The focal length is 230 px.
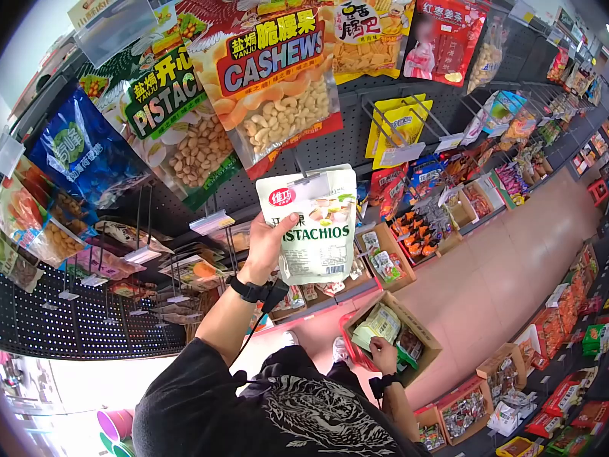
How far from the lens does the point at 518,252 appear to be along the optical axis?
1.44 meters

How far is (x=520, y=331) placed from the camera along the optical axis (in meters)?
1.19

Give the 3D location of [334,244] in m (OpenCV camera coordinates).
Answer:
(0.052, 0.028, 0.404)

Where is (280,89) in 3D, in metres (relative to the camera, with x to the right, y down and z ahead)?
(-0.030, -0.161, 0.237)

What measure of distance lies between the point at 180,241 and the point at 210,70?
23.81 inches

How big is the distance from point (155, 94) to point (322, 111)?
233 mm

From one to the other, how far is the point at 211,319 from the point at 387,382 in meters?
0.47

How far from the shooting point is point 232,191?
0.62m

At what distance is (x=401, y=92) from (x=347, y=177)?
0.948ft

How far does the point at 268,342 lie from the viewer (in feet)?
4.29

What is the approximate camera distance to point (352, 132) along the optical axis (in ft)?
1.88

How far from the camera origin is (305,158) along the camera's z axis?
2.009 ft

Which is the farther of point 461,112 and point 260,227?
point 461,112

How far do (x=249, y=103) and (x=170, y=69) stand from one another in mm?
105

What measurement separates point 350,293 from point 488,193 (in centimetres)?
134.6

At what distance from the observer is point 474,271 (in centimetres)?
149.7

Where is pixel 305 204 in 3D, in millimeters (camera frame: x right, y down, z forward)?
(2, -38, 375)

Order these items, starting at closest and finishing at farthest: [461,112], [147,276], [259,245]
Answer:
[259,245] < [461,112] < [147,276]

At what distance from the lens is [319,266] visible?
0.43 metres

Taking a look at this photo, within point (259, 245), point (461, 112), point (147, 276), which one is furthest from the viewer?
point (147, 276)

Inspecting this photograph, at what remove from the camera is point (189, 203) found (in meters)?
0.32

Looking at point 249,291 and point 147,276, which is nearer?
point 249,291
